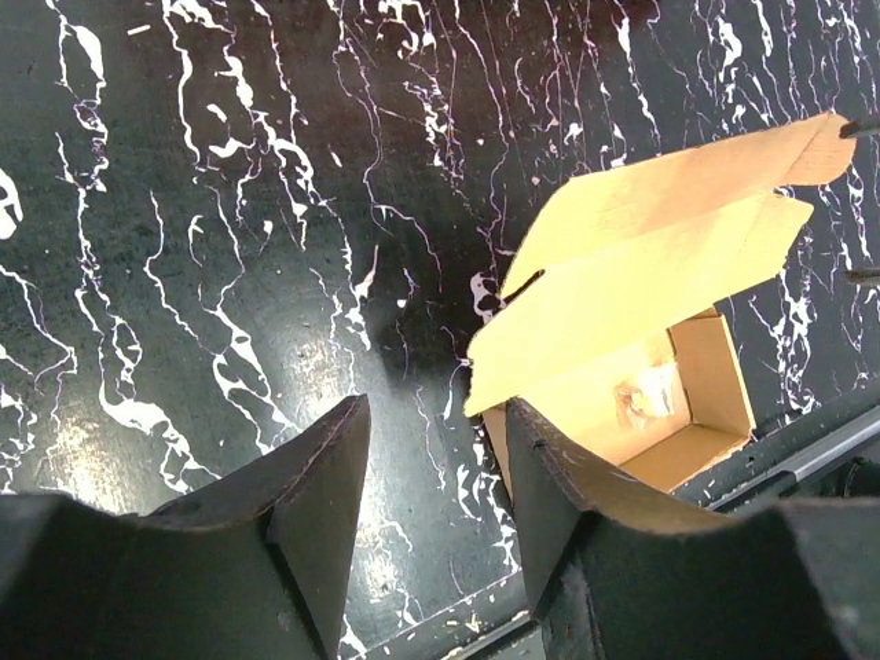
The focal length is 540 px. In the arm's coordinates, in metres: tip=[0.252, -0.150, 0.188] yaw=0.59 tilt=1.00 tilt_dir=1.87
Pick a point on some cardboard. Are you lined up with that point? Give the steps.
Cardboard: at (637, 246)
Going straight down, the gripper lands at: (310, 388)
Offset right in the image ~ 0.143 m
Offset up in the image ~ 0.075 m
Image right, in the arm's axes = (cos(yaw), sin(yaw)) = (cos(0.59), sin(0.59)) = (0.831, 0.556)
Image up, in the arm's axes = (-sin(yaw), cos(yaw)) = (-0.556, 0.831)
Move = offset right * image right + offset up * image up = 0.143 * (0.831, 0.556) + 0.075 * (-0.556, 0.831) = (0.077, 0.142) m
Goal = tip + move = (0.252, -0.150) + (0.077, 0.142) = (0.329, -0.008) m
Distance to move = sqrt(0.077**2 + 0.142**2) = 0.162 m
Lined up (within 0.02 m)? 0.162 >= 0.02, so no
